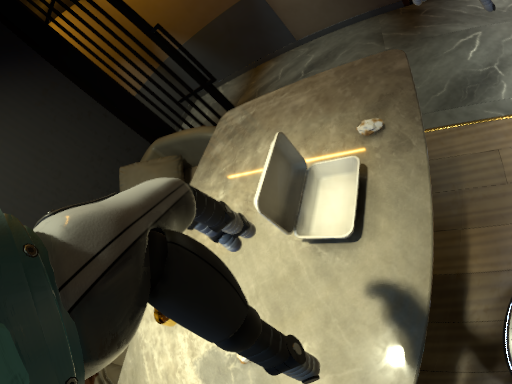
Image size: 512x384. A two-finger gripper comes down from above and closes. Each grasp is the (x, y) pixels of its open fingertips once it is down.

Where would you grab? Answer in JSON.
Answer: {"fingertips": [[362, 119], [374, 139]]}

